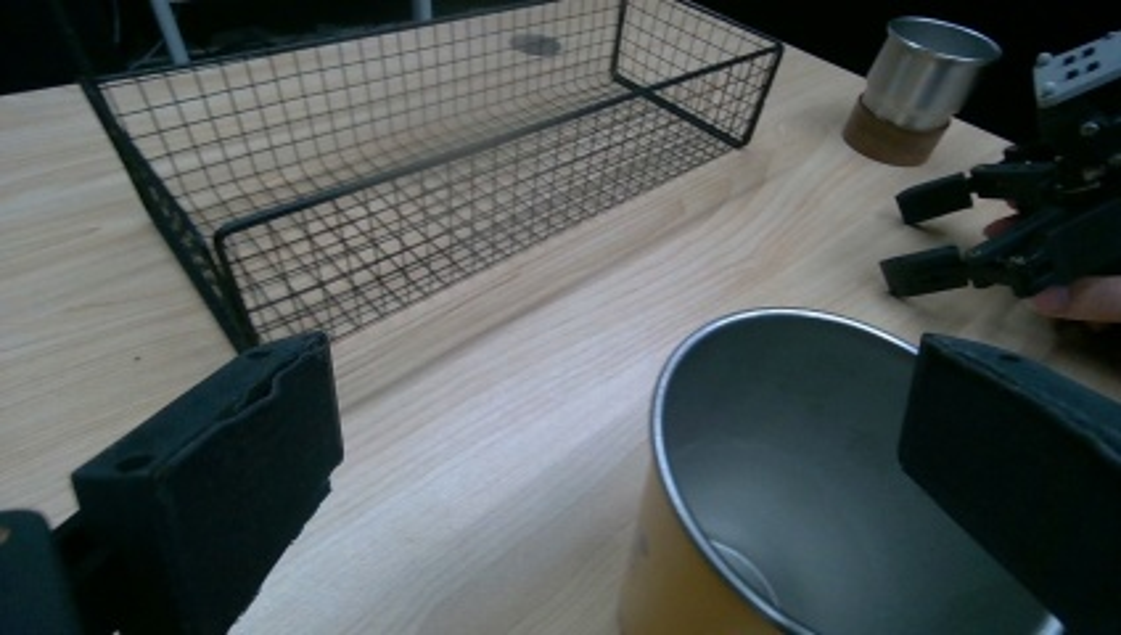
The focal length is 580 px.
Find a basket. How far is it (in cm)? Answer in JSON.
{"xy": [352, 165], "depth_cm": 37.2}
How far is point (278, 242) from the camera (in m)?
0.310
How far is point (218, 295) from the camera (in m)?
0.269
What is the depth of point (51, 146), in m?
0.349
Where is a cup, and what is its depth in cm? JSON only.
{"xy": [913, 62], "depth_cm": 40.0}
